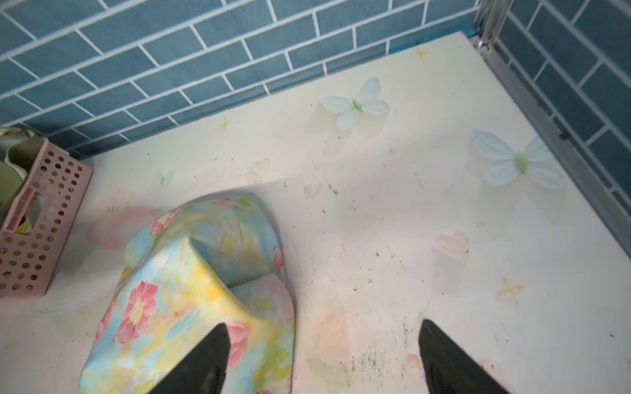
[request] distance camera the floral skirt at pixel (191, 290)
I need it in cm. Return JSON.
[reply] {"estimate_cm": 19.3}
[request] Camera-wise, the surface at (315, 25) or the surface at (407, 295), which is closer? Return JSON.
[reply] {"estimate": "surface at (407, 295)"}
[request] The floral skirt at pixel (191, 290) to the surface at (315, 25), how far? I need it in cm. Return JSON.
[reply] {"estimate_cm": 41.3}
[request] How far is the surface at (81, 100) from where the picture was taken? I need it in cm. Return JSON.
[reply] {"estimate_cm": 41.6}
